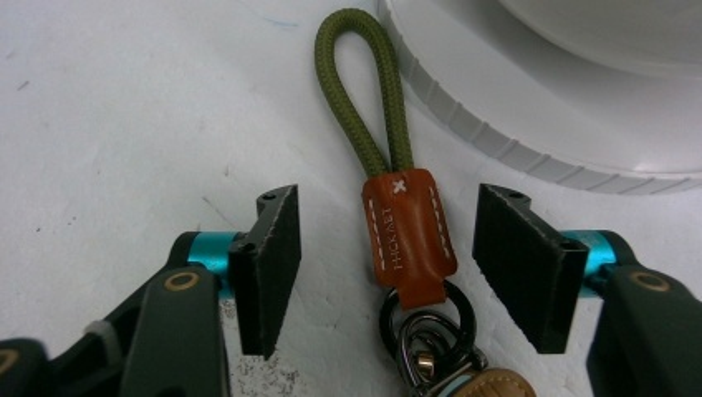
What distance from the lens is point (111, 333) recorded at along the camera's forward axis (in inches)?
2.49

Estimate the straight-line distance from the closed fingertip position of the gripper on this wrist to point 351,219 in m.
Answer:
0.009

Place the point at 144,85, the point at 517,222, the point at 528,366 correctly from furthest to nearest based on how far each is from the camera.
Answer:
the point at 144,85
the point at 528,366
the point at 517,222

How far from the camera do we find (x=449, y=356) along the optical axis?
0.338ft

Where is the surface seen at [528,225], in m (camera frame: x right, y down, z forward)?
(0.036, 0.006, 0.073)

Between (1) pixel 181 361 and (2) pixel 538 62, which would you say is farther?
(2) pixel 538 62

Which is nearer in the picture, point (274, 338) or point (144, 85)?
point (274, 338)

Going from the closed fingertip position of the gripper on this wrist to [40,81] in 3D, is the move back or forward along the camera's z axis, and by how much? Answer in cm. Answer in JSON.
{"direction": "forward", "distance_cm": 1.9}

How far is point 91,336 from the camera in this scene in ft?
0.202

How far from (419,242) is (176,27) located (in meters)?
0.120

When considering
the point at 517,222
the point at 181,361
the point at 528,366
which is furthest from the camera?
the point at 528,366

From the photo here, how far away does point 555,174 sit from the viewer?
113 millimetres

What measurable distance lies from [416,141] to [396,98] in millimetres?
16

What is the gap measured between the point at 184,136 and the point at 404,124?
0.076 meters

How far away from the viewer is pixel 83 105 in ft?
0.422

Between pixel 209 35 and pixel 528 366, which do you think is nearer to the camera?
pixel 528 366

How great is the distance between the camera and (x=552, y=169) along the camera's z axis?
4.41 inches

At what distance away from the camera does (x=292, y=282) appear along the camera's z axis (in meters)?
0.097

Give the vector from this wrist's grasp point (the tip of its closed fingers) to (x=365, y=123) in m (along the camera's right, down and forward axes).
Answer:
(-0.004, -0.032, 0.012)

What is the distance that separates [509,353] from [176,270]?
9.4 centimetres

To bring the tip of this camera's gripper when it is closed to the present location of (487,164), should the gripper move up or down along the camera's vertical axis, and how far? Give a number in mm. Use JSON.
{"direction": "up", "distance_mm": 18}

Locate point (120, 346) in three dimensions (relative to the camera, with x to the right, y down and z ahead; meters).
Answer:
(-0.041, 0.026, 0.063)

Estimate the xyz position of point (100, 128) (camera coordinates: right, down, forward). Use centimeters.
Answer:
(-8.8, -2.5, 12.6)

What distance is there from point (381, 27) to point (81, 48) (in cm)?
11.2

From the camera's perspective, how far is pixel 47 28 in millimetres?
137

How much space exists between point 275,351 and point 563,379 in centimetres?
8.5

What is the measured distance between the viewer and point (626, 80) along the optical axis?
11.3 cm
